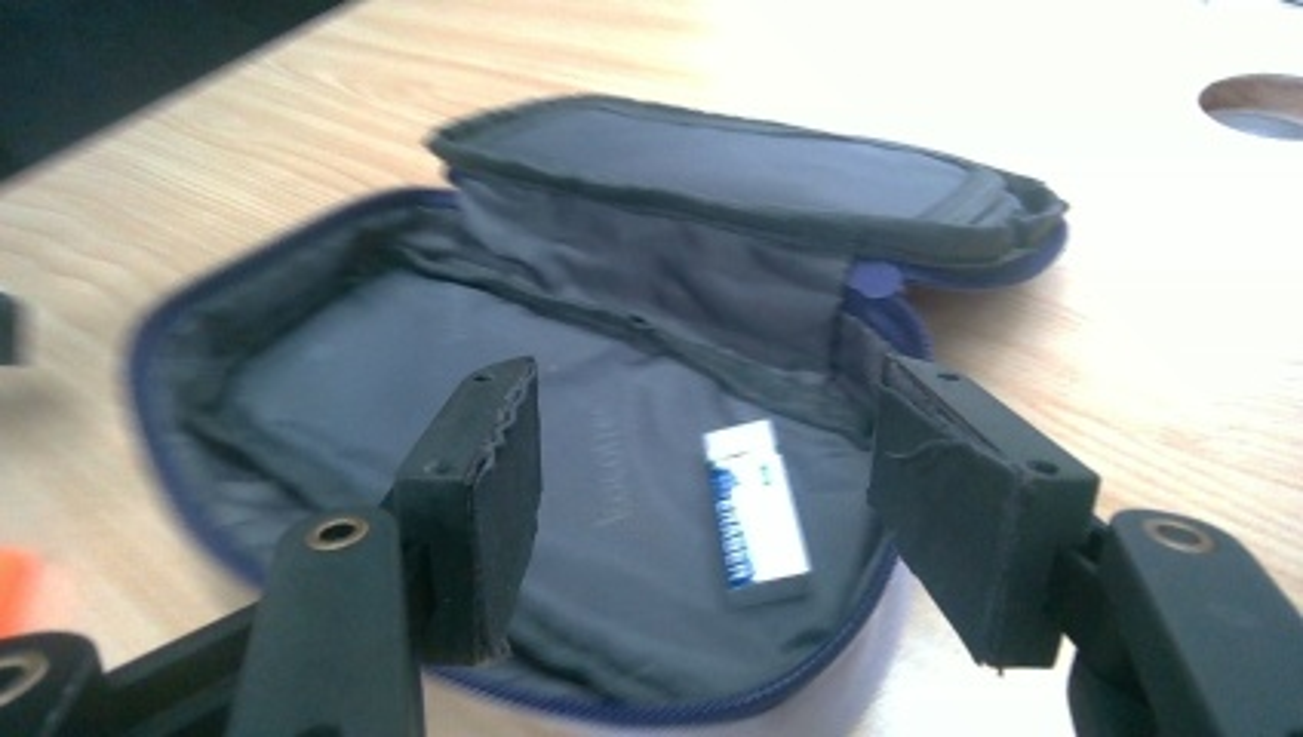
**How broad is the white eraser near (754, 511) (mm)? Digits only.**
17

